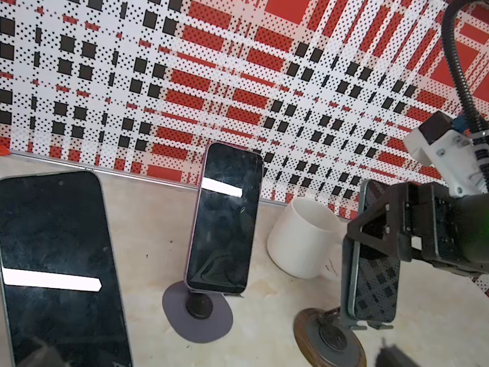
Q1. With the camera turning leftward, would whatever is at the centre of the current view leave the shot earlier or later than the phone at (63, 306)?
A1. earlier

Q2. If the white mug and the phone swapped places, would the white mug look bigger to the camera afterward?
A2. yes

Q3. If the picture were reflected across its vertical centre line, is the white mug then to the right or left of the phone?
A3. left

